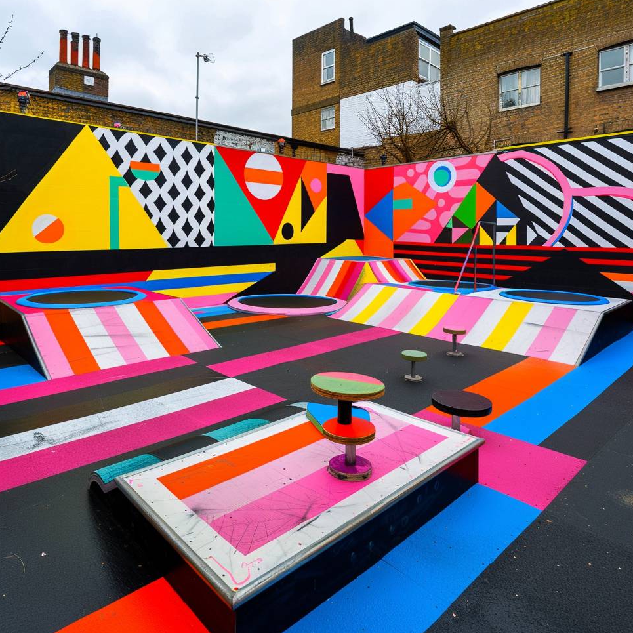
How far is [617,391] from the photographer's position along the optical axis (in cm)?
464

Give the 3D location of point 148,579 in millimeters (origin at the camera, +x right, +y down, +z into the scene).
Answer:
(-709, 1110, 2049)

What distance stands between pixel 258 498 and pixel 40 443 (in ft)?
6.53

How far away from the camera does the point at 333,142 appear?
21832 millimetres

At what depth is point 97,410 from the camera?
4005 millimetres

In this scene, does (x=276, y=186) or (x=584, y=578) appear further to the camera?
(x=276, y=186)

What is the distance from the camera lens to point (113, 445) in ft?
11.1

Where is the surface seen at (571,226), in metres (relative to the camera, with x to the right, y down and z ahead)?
(4.65, -1.64, 8.85)

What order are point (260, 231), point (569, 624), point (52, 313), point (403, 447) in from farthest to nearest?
1. point (260, 231)
2. point (52, 313)
3. point (403, 447)
4. point (569, 624)

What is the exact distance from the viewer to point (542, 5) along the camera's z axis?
14.4 meters

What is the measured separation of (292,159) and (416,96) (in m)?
10.3

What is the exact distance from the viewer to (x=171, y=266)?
9.17 m

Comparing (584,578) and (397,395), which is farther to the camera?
(397,395)

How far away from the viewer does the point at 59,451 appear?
326 cm

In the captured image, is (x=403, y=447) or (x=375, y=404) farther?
(x=375, y=404)

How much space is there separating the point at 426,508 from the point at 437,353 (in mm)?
3654

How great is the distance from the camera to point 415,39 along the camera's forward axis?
19483 millimetres

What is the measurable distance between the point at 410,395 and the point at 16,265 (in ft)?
21.0

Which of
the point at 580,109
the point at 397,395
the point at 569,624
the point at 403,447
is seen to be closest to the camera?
the point at 569,624

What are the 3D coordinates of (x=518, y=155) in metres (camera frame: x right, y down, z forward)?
(3.92, -3.12, 9.41)

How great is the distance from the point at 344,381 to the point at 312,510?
0.69 metres

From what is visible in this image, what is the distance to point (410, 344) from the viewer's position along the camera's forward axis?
21.2 ft

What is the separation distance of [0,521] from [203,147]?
8150 millimetres
